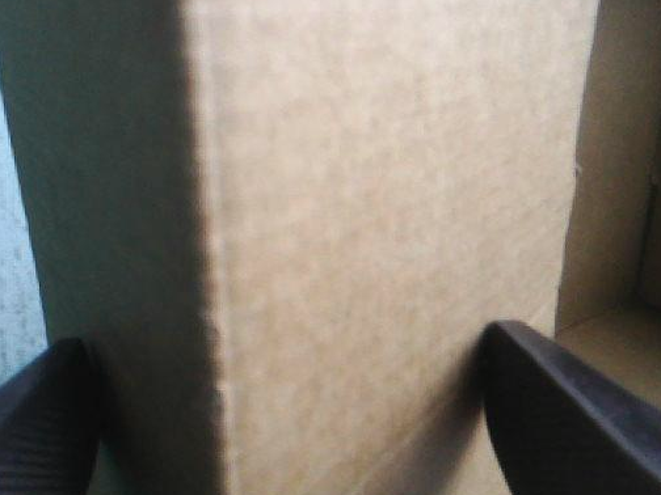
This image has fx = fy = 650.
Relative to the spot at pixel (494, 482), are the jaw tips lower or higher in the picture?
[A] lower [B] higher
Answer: B
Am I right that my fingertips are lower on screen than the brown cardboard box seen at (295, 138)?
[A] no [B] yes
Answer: B
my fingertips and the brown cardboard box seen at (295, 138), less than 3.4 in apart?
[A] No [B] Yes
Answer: B
